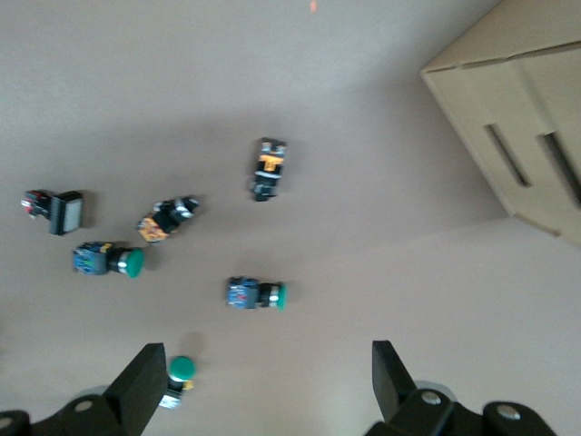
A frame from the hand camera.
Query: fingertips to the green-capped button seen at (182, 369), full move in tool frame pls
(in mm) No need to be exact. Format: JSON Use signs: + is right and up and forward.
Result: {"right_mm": -148, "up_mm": -198, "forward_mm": 328}
